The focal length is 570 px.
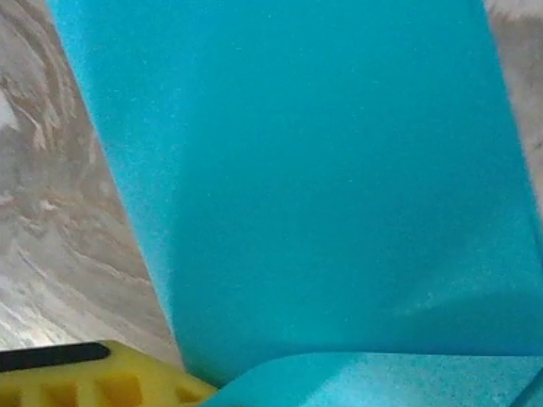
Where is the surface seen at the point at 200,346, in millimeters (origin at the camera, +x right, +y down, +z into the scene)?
(-18, 37, 144)

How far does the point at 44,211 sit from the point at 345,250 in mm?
122

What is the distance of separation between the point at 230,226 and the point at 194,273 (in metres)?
0.02

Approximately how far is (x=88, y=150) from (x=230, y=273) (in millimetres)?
59

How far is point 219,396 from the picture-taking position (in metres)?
0.13

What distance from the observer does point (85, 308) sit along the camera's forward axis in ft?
0.60

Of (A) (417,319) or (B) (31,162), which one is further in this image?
(B) (31,162)

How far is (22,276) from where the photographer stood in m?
0.21

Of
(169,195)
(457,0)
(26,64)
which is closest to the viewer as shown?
(457,0)

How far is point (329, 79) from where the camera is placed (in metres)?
0.10

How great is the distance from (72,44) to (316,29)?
0.263 ft

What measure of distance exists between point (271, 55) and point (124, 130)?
0.05 m

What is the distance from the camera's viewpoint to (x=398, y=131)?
90 mm

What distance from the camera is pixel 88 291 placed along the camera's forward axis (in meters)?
0.18

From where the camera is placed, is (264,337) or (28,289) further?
(28,289)

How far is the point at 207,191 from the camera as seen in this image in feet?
0.41

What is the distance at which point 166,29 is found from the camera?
12.2 cm

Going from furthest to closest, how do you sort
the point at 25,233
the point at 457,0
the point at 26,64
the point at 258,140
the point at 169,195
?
the point at 25,233 → the point at 26,64 → the point at 169,195 → the point at 258,140 → the point at 457,0

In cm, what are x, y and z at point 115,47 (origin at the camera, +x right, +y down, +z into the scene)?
(-3.7, -3.7, 13.6)

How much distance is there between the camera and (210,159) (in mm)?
123

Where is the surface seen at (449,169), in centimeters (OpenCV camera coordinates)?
(2.7, -0.5, 8.6)

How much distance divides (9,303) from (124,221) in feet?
0.37
